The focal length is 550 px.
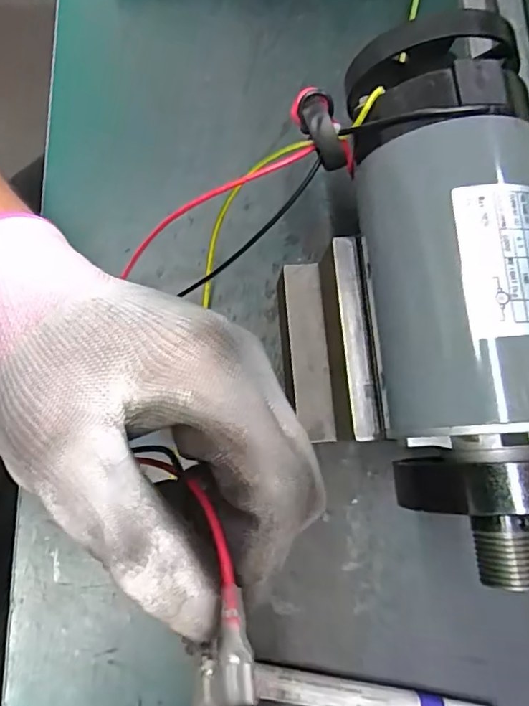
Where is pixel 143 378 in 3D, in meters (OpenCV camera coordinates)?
(-0.034, 0.007, 0.152)

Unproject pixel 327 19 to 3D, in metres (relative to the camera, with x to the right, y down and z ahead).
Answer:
(0.047, -0.249, 0.397)

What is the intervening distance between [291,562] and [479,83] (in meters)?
0.260

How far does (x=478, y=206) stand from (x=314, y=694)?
254 millimetres

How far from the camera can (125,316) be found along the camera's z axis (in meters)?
0.157

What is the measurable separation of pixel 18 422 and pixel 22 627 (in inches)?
8.40

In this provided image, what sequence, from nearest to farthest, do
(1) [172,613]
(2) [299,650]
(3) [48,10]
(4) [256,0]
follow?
1. (1) [172,613]
2. (2) [299,650]
3. (4) [256,0]
4. (3) [48,10]

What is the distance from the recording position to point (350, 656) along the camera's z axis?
0.322 meters

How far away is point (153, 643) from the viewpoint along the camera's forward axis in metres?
0.310

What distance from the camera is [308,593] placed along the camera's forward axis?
326 mm

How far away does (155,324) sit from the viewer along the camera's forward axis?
15.4 centimetres

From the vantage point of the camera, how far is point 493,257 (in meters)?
0.218

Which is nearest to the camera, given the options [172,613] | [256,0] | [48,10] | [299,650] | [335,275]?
[172,613]

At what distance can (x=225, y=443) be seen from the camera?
150 millimetres

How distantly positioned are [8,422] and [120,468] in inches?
1.38

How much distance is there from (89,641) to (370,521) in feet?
0.559

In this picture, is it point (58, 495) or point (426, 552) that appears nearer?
point (58, 495)

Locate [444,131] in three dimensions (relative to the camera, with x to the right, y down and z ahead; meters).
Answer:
(0.075, -0.094, 0.235)

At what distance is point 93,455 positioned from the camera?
0.487 ft

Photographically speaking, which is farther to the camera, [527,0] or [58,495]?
[527,0]

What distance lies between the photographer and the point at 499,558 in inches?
9.08

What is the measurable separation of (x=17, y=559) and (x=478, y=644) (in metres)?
0.260

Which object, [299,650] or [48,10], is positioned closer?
[299,650]
